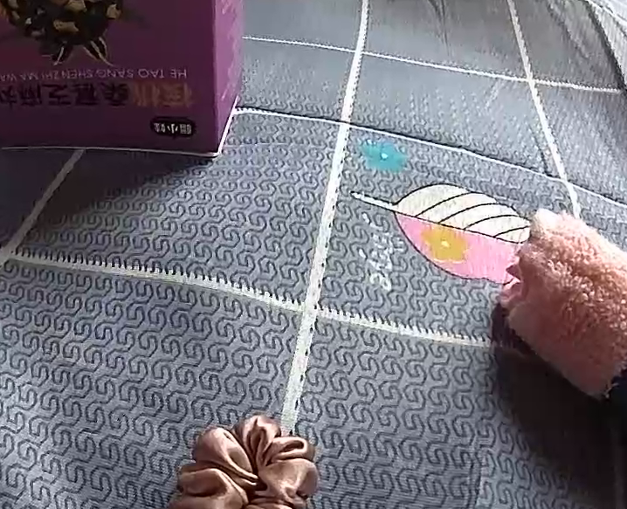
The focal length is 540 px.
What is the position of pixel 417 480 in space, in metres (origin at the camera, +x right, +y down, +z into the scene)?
(0.028, 0.055, 0.125)

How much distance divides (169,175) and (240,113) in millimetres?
55

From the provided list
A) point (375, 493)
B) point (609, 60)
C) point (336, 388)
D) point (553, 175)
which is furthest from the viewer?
point (609, 60)

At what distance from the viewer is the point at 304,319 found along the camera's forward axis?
0.158m

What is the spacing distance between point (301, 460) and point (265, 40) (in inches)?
10.35

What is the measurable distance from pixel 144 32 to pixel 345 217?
0.310 ft

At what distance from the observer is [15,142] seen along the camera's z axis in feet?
0.662

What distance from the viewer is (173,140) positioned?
0.202 m

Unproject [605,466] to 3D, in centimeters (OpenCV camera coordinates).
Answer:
(9.0, 5.6, 13.5)

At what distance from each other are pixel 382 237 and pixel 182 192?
72 millimetres

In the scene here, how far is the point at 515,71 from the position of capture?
305 millimetres

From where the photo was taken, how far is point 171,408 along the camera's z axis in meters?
0.130

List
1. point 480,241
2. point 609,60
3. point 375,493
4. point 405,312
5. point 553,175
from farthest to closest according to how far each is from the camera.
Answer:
point 609,60 → point 553,175 → point 480,241 → point 405,312 → point 375,493

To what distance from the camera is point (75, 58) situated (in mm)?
173

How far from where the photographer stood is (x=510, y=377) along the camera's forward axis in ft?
0.496

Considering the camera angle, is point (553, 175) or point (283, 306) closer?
point (283, 306)

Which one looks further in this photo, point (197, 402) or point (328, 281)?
point (328, 281)

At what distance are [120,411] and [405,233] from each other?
0.375 feet

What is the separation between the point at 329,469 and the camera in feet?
0.409

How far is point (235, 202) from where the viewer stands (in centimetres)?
18.8

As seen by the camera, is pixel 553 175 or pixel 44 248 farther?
pixel 553 175

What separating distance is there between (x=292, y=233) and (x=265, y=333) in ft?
0.137

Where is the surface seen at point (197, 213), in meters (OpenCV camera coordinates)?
(-0.039, -0.015, 0.182)
